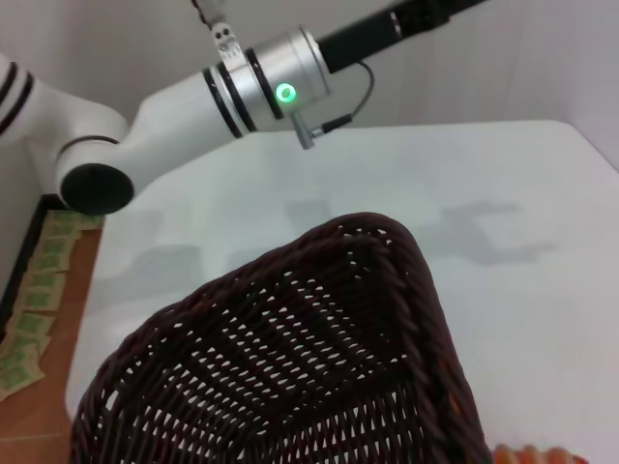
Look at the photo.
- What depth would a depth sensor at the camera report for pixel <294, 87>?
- 416 millimeters
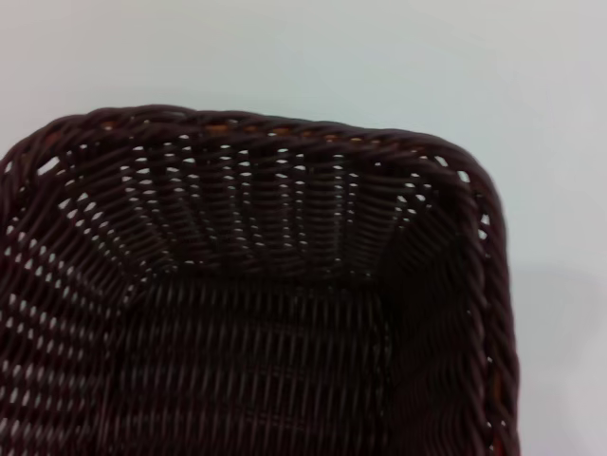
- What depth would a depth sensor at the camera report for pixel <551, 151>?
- 335 millimeters
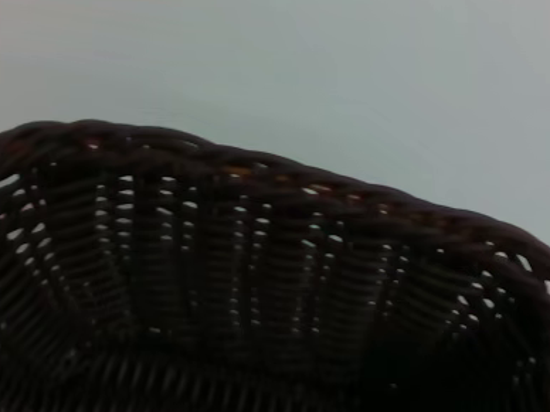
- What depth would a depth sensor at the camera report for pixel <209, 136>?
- 386 millimeters
